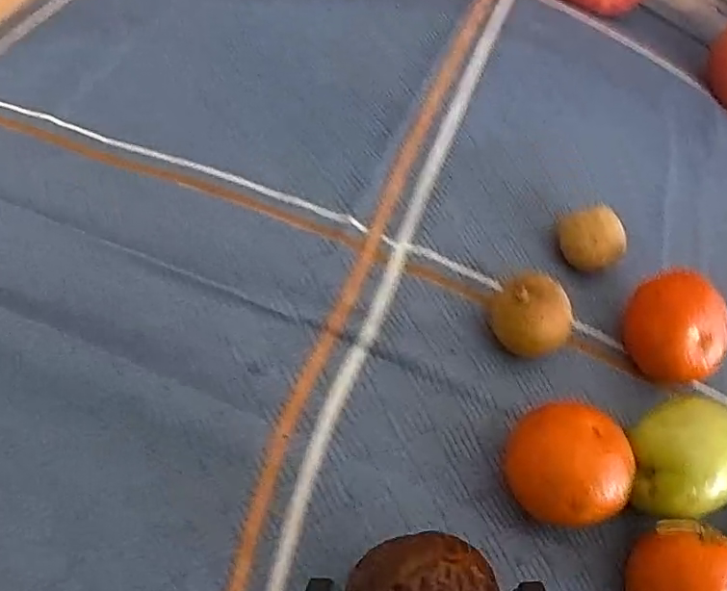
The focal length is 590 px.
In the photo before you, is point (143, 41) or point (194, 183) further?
point (143, 41)

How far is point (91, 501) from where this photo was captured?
0.13 meters

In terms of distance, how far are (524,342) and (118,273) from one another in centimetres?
12.2

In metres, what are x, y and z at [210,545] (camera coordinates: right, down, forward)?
(-0.039, 0.060, 0.133)

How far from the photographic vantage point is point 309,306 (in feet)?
0.57

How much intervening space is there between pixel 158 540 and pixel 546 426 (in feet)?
0.34

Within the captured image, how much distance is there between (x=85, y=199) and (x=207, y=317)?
0.206ft

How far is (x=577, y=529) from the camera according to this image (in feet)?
0.51

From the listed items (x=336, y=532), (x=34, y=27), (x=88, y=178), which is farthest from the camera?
(x=34, y=27)

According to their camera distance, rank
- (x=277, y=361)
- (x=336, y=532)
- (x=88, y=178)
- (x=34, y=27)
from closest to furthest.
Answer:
1. (x=336, y=532)
2. (x=277, y=361)
3. (x=88, y=178)
4. (x=34, y=27)

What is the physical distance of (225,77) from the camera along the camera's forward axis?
0.717 ft

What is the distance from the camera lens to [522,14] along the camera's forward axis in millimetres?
288

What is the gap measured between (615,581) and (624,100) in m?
0.23

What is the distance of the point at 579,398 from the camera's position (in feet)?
0.58

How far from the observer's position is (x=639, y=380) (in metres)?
0.19

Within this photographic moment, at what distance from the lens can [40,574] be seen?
0.12 metres

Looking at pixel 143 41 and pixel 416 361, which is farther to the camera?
pixel 143 41

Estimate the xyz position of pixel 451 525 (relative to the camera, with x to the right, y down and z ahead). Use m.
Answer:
(0.023, 0.061, 0.147)

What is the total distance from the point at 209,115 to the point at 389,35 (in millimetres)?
95

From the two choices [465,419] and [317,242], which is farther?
[317,242]

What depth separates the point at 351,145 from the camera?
21.1 cm

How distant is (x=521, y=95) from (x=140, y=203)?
0.16m

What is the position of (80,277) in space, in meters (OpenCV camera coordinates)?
(-0.084, -0.009, 0.163)
